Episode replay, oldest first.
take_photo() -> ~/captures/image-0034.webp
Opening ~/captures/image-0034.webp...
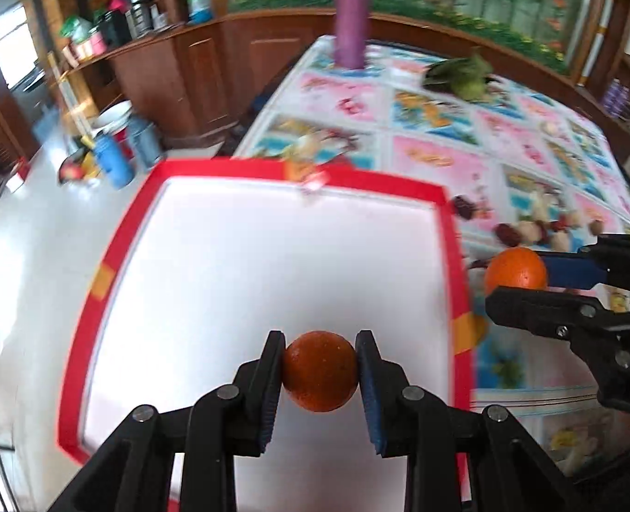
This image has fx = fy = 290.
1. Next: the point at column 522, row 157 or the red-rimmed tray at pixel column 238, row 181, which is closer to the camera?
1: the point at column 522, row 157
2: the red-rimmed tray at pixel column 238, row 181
2: the red-rimmed tray at pixel column 238, row 181
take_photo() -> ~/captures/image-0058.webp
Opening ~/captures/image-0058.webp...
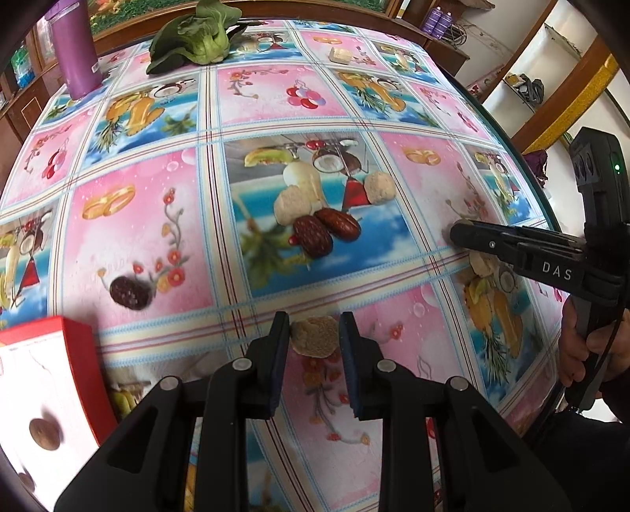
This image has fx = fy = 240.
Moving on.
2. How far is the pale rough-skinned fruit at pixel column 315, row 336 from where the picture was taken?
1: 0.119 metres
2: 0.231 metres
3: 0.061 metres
1: 0.119 metres
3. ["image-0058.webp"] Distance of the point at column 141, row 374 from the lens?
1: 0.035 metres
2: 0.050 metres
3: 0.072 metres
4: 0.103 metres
4: 0.103 metres
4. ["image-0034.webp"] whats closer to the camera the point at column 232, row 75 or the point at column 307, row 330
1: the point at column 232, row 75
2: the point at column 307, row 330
2: the point at column 307, row 330
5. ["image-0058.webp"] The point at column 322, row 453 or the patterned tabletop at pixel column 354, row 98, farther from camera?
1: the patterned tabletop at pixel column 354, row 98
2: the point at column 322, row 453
1: the patterned tabletop at pixel column 354, row 98
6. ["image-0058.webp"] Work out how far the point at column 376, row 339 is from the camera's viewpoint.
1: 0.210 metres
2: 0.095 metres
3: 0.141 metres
3: 0.141 metres
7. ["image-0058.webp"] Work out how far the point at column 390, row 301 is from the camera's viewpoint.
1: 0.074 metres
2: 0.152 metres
2: 0.152 metres
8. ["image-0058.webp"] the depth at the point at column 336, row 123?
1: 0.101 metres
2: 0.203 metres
2: 0.203 metres
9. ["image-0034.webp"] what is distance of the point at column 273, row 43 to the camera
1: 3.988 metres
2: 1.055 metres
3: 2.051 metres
2: 1.055 metres
